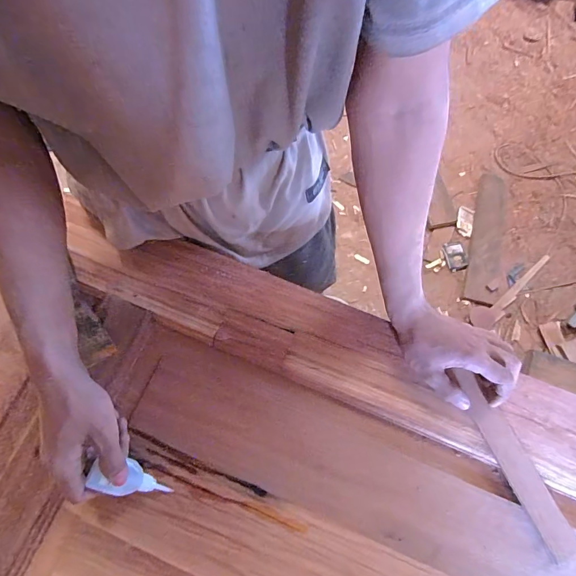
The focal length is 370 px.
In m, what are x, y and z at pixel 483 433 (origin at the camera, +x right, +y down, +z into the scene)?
(0.222, 0.166, 0.402)

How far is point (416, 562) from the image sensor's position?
0.36m

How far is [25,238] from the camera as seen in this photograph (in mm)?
350

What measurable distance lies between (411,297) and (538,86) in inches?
78.86

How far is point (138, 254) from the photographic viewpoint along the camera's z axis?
48.5 cm

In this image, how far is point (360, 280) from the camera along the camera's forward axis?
1.42 m

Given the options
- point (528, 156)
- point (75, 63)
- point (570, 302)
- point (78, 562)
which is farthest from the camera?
point (528, 156)

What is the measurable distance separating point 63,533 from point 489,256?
152.5 centimetres

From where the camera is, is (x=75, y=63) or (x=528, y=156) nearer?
(x=75, y=63)

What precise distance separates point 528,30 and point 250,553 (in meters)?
2.54

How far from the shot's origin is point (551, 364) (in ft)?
1.84

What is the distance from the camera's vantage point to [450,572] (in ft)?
1.17

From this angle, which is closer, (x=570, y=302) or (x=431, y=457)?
(x=431, y=457)

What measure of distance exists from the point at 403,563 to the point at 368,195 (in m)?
0.37

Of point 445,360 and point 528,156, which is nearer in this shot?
point 445,360

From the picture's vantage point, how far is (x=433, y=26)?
9.43 inches

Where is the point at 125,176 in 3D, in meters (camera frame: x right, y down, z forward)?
(-0.148, -0.100, 0.351)

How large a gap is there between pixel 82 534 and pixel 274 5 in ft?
1.66

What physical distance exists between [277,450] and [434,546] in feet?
0.62

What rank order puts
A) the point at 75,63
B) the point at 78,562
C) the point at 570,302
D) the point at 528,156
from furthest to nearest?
the point at 528,156, the point at 570,302, the point at 78,562, the point at 75,63

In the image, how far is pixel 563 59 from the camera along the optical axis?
190.4cm

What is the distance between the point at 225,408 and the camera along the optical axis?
1.396 ft

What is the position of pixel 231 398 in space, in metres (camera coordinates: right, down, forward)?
(-0.066, 0.131, 0.429)
